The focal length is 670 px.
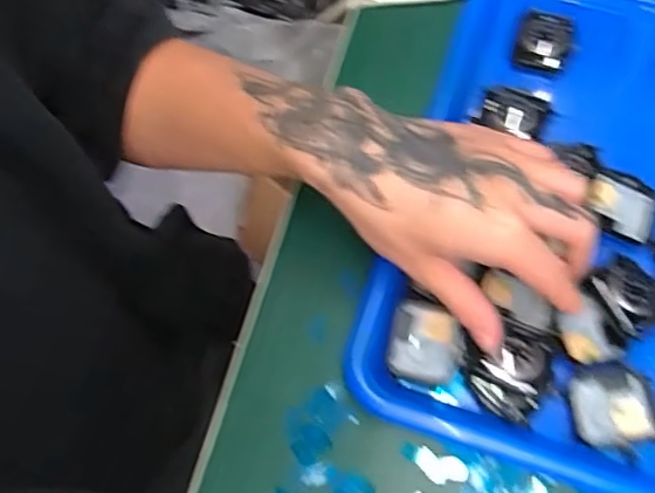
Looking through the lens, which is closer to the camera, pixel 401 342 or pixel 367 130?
pixel 367 130

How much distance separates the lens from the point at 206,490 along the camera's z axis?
36.6 centimetres

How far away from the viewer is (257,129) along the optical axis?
0.332 meters

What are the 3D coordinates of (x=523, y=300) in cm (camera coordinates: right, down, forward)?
(10.8, 3.0, 36.3)

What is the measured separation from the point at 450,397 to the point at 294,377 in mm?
87

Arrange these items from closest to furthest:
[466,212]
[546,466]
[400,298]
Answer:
[466,212]
[546,466]
[400,298]

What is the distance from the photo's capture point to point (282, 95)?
0.333 m

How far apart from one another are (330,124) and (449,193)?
2.58 inches

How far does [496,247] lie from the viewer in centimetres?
29.9

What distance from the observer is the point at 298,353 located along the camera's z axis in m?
0.377

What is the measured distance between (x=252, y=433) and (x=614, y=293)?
8.31 inches

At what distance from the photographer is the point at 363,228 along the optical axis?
1.041ft

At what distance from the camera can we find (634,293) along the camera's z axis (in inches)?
14.01

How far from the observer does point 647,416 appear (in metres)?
0.346

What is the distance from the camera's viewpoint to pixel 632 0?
16.88 inches

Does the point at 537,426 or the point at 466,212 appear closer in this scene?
the point at 466,212

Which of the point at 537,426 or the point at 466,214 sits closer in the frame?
the point at 466,214

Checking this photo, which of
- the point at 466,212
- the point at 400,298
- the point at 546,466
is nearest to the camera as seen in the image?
the point at 466,212

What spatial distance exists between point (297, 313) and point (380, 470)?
0.095 meters

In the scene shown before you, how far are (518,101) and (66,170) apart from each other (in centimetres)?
26.4

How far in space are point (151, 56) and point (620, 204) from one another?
11.24 inches

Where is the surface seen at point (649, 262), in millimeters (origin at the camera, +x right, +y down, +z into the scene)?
(184, 9, 372)

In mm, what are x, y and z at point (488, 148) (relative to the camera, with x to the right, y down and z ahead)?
(78, -47, 316)
